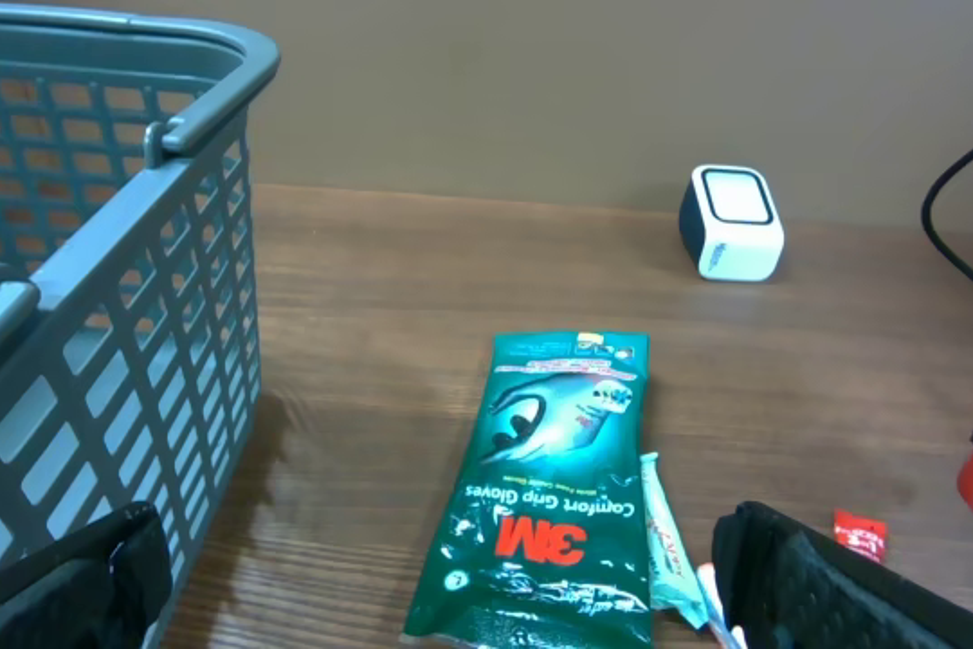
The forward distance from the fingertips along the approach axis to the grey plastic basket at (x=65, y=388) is 3.7in.
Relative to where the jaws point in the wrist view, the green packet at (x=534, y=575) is 8.6in down.
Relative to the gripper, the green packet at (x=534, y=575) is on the right.
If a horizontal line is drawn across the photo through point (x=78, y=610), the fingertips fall above it.
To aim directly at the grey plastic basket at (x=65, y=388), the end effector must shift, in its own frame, down.
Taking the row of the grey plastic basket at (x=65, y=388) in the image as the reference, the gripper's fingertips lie below it.
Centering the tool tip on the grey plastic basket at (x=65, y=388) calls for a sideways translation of 5.1in left.
